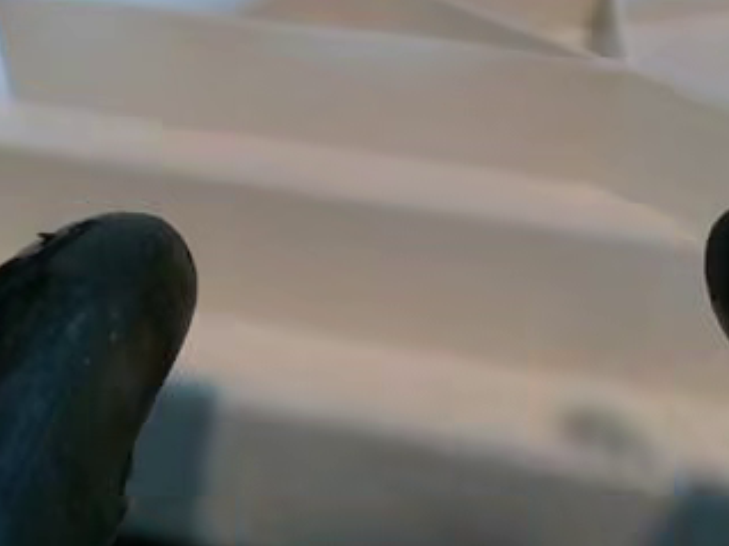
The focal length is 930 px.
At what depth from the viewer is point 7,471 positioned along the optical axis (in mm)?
66

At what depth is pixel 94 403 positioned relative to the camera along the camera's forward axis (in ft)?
0.251

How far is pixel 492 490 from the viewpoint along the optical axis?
137mm

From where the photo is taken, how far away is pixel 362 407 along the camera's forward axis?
136 mm

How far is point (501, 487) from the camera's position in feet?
0.446

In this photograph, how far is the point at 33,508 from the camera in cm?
6.8

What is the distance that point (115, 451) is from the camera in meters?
0.083

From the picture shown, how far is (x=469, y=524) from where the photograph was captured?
0.462 ft

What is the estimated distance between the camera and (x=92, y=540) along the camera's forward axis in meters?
0.079
